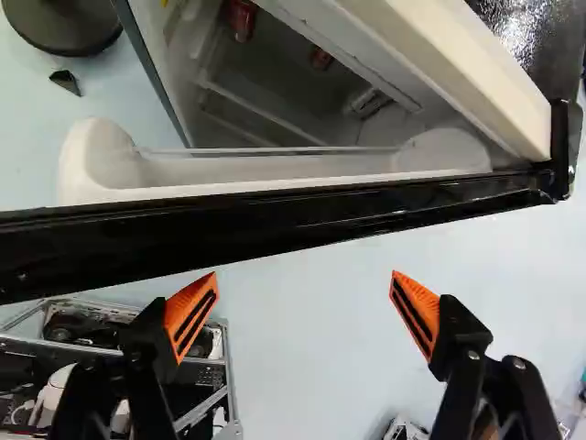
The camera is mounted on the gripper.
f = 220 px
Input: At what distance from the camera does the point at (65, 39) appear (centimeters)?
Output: 57.4
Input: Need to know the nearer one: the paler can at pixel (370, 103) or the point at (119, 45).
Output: paler can at pixel (370, 103)
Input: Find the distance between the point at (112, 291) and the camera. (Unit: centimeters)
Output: 75.7
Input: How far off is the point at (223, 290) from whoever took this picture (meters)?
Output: 0.883
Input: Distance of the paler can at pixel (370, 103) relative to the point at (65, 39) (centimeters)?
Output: 86.0
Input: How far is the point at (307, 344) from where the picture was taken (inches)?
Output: 41.1
